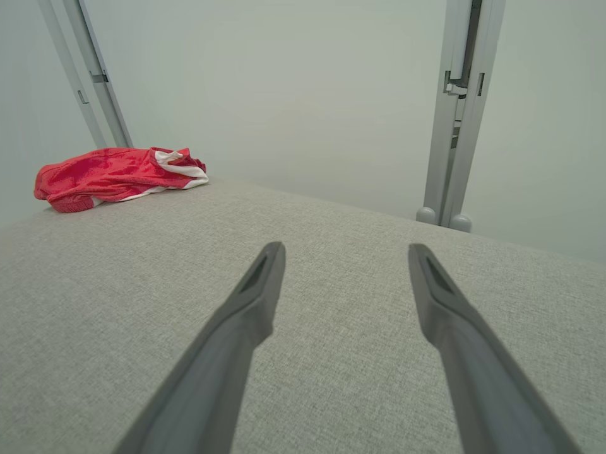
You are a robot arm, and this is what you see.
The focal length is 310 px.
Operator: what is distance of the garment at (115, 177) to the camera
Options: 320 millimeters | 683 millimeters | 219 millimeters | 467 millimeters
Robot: 467 millimeters
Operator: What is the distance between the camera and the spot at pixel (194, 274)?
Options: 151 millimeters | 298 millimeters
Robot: 298 millimeters
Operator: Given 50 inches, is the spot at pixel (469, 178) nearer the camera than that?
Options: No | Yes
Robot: Yes
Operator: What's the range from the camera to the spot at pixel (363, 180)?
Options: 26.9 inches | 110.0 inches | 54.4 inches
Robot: 26.9 inches
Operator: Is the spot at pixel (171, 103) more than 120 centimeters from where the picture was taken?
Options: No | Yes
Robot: No
